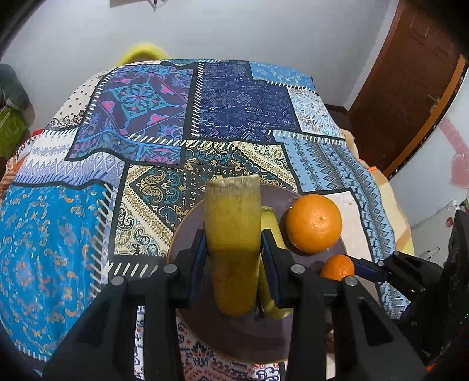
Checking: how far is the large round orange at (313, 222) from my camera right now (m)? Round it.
Roughly 0.16 metres
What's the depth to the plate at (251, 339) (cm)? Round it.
Roughly 12 centimetres
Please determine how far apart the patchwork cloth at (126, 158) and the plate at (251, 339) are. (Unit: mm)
Roughly 251 millimetres
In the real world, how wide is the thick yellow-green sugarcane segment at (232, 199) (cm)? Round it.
Roughly 3 centimetres
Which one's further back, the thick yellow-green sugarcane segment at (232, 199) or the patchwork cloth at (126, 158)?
The patchwork cloth
